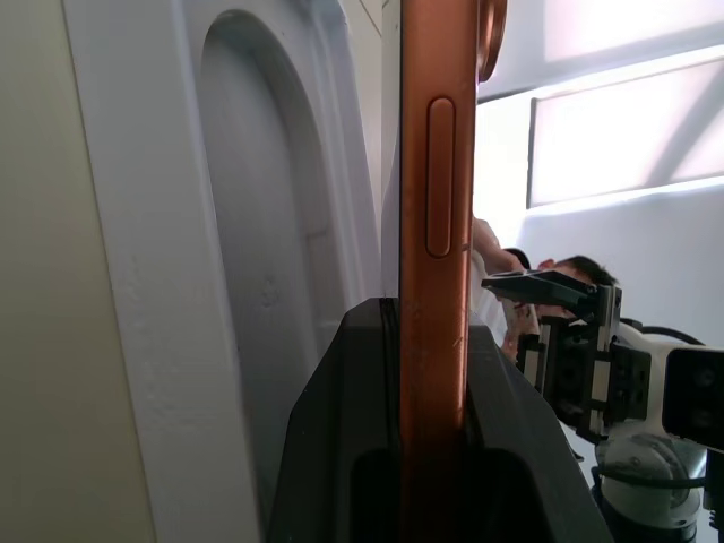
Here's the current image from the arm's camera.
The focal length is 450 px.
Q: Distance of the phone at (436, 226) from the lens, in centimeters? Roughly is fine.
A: 6 centimeters.
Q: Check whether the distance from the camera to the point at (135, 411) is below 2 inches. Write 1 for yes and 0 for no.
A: 0
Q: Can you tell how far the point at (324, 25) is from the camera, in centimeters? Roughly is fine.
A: 18 centimeters.
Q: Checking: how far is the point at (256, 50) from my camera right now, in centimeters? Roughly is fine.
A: 15 centimeters.
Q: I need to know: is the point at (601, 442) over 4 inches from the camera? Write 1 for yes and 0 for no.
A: 1
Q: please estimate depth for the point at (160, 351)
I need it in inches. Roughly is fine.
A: 4 inches.
